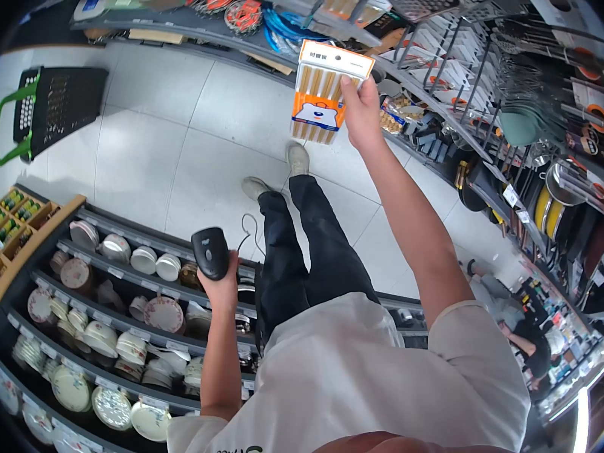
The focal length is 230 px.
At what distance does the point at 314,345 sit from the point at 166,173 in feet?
3.84

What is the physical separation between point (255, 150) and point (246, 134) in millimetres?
95

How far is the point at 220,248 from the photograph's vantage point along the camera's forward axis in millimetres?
389

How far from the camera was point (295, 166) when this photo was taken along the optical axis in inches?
44.51

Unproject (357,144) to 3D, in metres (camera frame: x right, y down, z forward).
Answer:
(0.093, -0.138, 0.364)

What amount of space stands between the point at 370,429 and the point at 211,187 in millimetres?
1216

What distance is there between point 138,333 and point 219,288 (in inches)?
30.18

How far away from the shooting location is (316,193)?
1007 mm

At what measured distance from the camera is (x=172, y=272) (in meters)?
1.16

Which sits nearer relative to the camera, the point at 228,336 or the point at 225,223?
the point at 228,336

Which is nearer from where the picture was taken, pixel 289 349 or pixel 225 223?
pixel 289 349

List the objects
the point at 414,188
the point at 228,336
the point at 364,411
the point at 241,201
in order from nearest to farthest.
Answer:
the point at 364,411
the point at 414,188
the point at 228,336
the point at 241,201

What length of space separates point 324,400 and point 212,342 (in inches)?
9.44

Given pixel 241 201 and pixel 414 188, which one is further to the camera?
pixel 241 201

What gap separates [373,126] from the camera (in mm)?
334

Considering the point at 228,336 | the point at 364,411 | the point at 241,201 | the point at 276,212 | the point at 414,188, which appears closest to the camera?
the point at 364,411

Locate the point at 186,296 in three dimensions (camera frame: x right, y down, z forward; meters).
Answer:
(-0.606, 0.363, 1.073)

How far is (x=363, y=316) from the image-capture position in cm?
46.6

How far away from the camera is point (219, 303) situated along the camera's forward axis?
0.39 meters

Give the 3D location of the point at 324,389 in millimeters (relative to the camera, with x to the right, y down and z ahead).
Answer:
(27, 214, 250)

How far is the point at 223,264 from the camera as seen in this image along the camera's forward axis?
1.271ft

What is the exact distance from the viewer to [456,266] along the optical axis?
0.975ft

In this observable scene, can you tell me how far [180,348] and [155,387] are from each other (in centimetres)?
38.7
